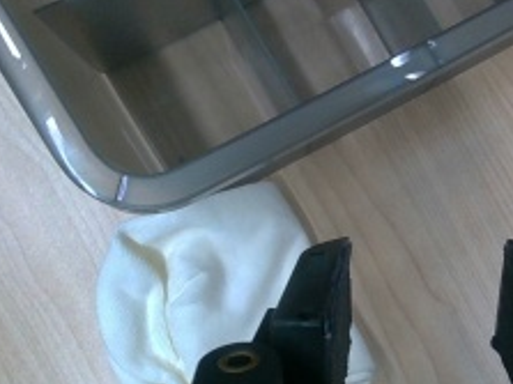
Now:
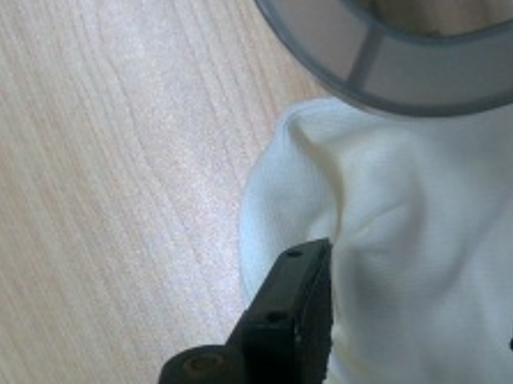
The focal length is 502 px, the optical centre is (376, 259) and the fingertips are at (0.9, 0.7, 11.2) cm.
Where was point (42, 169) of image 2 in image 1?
out of view
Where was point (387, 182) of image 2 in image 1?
[192, 259]
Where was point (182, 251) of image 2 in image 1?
[67, 342]
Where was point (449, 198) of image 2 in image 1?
[241, 266]
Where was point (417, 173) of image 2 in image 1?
[215, 252]
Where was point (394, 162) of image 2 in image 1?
[196, 247]
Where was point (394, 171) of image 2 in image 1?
[196, 252]
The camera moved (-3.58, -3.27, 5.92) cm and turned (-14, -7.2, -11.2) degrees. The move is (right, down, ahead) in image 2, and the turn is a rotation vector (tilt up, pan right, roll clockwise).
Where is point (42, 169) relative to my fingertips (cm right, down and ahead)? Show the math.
Same point in image 1: out of view, so can't triangulate
Depth by eye ≈ 13.8 cm
Right of the camera = (x − centre x) × depth / focal length = (42 − 376) × 13.8 / 502 = -9.2 cm
Down from the camera = (y − centre y) × depth / focal length = (169 − 259) × 13.8 / 502 = -2.5 cm
From the fingertips = (right, down, depth) − fingertips = (-9.2, -2.5, 13.8) − (0.9, 0.7, 11.2) = (-10.1, -3.2, 2.6) cm
Would closing now pinch that exact spot? no
